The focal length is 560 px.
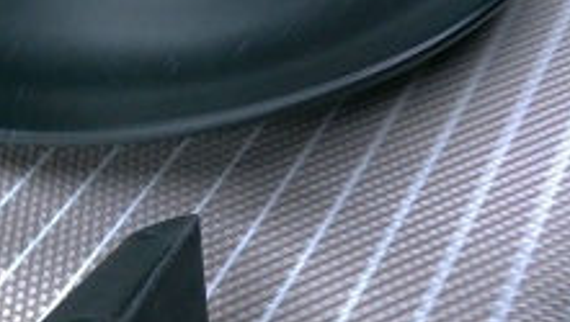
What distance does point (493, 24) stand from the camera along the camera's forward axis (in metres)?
0.14

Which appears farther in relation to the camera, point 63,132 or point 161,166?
point 161,166

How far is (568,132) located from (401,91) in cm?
3.9

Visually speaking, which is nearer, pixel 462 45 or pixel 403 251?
pixel 403 251

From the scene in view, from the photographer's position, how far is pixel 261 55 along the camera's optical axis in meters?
0.13

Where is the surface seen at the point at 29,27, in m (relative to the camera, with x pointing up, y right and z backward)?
(0.032, -0.061, -0.147)

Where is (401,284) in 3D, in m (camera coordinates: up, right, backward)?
(-0.024, 0.022, -0.104)

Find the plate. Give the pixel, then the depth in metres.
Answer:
(171,3), 0.148 metres

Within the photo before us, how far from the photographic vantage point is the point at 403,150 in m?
0.12

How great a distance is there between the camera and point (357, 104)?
0.426ft

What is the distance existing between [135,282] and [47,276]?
0.173ft

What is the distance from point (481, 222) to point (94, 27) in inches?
4.06

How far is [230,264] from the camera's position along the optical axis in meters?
0.11

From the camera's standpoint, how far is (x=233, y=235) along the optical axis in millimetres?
114

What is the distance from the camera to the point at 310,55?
0.13 metres

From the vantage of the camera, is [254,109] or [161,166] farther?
[161,166]

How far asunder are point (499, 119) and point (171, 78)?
0.07m

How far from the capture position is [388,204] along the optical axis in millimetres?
114
